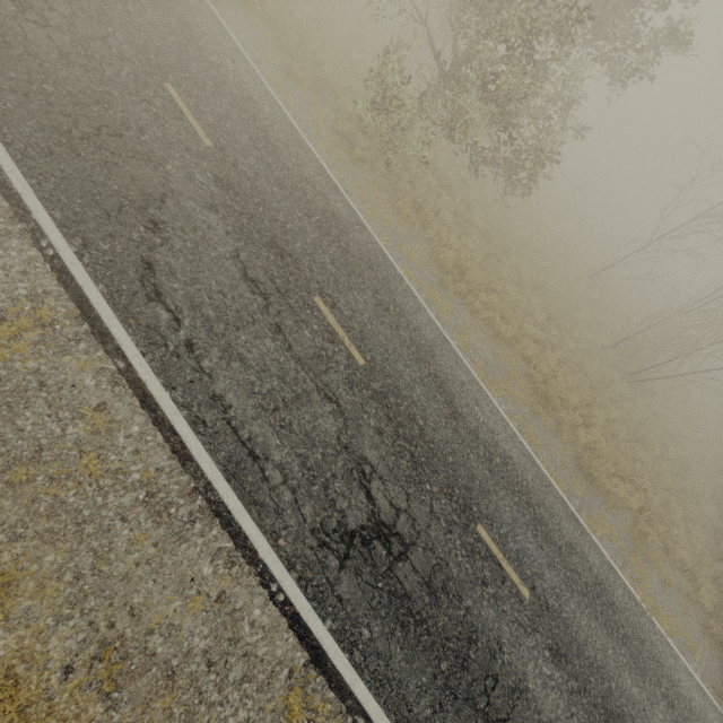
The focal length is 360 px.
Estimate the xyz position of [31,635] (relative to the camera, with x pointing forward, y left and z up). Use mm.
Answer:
(3623, 3312, -2746)

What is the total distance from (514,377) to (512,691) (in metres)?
7.81

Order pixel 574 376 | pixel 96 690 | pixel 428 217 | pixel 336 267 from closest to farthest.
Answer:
pixel 96 690 → pixel 336 267 → pixel 428 217 → pixel 574 376

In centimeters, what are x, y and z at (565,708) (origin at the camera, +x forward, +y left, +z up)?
(670, -378, -643)

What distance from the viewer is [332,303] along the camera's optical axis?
7.95 meters

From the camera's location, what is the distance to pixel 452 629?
20.0 feet

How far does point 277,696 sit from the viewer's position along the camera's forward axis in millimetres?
4539

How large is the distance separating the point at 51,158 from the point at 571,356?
16.1 meters

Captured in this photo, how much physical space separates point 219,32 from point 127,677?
14.6 meters

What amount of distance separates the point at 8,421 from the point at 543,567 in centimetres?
989

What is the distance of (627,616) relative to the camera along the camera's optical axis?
920 centimetres

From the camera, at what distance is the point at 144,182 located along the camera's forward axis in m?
6.54

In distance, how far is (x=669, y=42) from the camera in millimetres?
11750

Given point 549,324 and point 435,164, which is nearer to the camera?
point 549,324

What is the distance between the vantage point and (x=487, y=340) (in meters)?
11.9

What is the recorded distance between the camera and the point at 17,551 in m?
3.82

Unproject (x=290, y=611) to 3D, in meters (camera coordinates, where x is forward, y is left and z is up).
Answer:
(4.95, 0.97, -3.43)

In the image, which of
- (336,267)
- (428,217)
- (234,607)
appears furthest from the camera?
(428,217)

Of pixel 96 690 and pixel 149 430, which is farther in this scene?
pixel 149 430

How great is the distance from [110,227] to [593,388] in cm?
1723

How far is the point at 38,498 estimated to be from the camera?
13.4 ft
